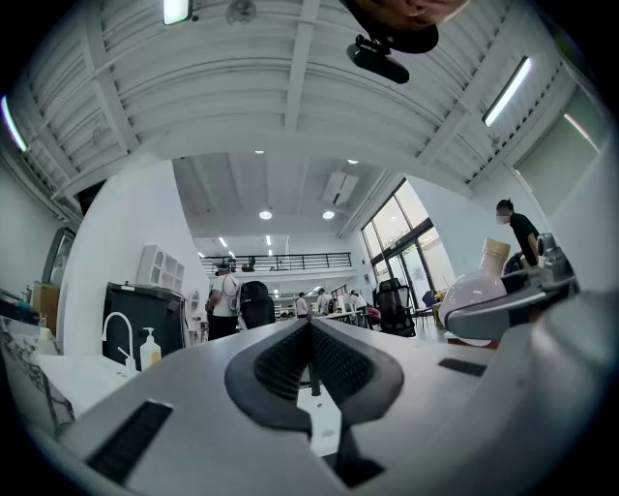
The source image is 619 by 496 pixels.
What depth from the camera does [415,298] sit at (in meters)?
4.09

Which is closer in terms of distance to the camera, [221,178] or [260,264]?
[221,178]

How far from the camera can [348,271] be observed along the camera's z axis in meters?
7.20

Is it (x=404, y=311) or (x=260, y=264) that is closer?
(x=404, y=311)

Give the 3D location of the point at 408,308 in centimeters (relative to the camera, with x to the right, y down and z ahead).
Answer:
(126.7, 76.0, 155.9)

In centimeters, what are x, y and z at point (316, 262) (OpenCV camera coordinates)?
(41.7, 67.8, 724.3)

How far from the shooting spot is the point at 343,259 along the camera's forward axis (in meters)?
7.48

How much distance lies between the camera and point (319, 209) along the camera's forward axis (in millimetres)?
7222

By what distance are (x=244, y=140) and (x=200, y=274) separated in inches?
154.33

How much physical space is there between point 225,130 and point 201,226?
6.69 metres

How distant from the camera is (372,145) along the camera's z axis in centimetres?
141.8

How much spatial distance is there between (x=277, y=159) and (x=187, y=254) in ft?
13.98

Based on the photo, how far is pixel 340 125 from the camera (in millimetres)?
1328

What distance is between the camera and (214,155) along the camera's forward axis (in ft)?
13.40

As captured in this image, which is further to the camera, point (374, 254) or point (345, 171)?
point (374, 254)

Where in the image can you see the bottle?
[473,288]

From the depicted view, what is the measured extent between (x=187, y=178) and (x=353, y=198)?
7135 millimetres

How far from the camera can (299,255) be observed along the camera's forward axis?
719.1cm
